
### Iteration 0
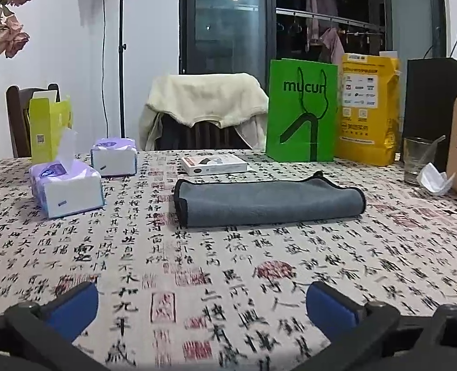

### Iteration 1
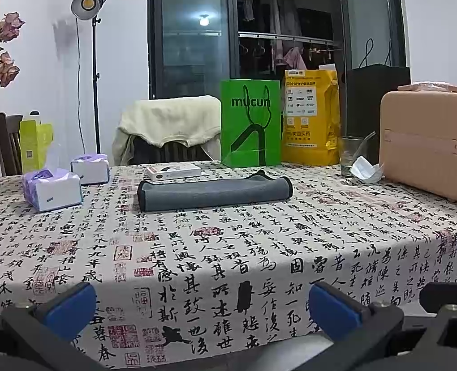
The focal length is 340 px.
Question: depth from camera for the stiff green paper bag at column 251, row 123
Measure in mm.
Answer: Maybe 1000 millimetres.

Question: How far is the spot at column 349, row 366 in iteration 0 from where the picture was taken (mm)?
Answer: Somewhere near 64 millimetres.

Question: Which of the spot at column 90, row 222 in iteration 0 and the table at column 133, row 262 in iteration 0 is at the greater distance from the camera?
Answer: The spot at column 90, row 222 in iteration 0 is deeper.

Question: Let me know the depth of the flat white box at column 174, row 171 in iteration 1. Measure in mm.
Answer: It's about 857 millimetres away.

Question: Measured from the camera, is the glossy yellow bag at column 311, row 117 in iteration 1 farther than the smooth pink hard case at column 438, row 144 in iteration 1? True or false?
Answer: true

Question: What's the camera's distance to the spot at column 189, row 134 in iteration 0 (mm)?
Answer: 1653 millimetres or so.

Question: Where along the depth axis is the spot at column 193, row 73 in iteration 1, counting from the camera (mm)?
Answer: Close to 2463 millimetres.

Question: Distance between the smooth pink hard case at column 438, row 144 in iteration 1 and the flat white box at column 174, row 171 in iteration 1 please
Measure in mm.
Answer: About 647 millimetres, straight-line.

